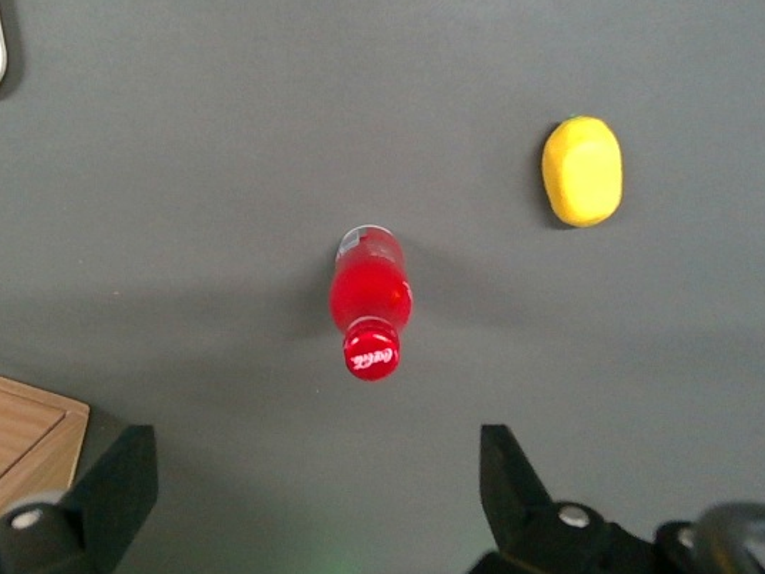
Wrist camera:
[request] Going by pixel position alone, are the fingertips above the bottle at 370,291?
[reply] no
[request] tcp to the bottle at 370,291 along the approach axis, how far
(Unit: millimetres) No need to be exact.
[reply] 166
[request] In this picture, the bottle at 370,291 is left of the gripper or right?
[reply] right
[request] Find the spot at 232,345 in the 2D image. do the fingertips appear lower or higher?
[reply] lower
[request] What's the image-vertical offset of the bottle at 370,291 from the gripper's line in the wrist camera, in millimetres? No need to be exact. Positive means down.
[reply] -6
